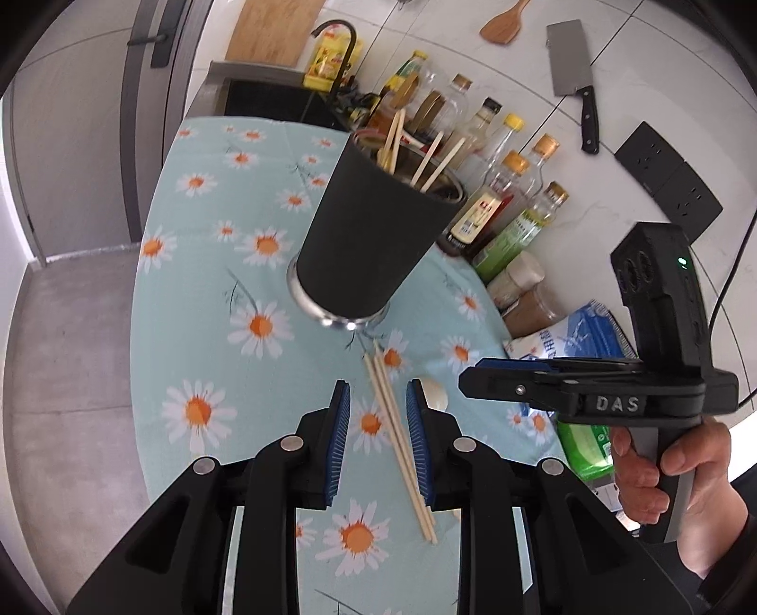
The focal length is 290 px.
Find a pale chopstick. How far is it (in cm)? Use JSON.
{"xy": [448, 159], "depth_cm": 23.5}
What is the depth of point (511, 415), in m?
0.333
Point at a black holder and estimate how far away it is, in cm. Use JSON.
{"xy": [372, 229], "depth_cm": 20.5}
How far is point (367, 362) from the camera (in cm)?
28.4
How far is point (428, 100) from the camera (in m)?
0.427
